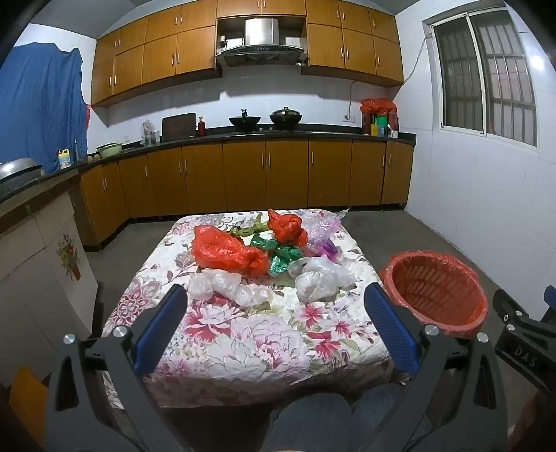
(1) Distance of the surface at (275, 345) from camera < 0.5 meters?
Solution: yes
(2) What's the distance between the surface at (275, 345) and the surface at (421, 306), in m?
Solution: approx. 0.48 meters
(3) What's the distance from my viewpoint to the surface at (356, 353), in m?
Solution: approx. 0.26 meters
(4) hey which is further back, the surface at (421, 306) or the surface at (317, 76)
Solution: the surface at (317, 76)
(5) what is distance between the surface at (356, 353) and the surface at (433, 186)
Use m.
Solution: approx. 1.98 meters
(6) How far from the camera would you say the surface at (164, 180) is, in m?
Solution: approx. 1.77 meters
